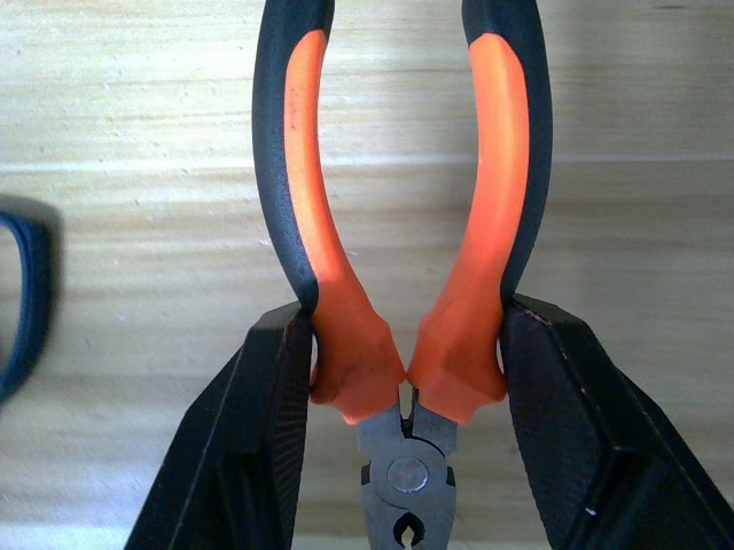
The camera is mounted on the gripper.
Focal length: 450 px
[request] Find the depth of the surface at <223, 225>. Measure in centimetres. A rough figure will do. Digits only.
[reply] 17
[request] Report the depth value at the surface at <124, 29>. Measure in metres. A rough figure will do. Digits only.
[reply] 0.18
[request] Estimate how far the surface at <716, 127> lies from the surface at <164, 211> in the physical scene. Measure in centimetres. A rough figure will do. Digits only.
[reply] 20
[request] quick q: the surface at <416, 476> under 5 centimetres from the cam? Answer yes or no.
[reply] no
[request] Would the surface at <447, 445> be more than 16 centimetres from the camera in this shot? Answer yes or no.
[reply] no
